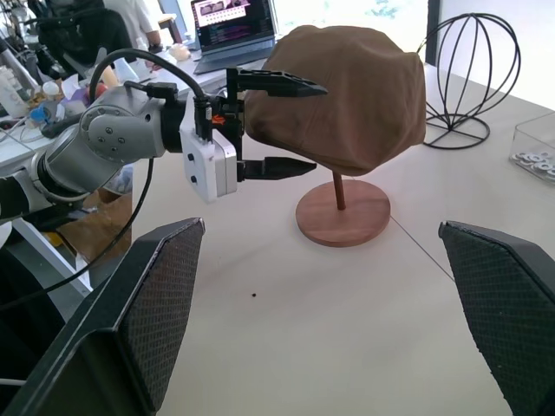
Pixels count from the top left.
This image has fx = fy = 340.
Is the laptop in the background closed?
No, the laptop is open with its screen on.

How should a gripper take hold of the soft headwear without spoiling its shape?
Pinch the fabric gently and lift

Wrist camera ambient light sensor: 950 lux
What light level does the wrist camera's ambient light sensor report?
950 lux

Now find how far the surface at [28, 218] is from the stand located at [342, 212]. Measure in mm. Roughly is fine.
408

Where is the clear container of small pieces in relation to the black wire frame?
Next to it, on the right

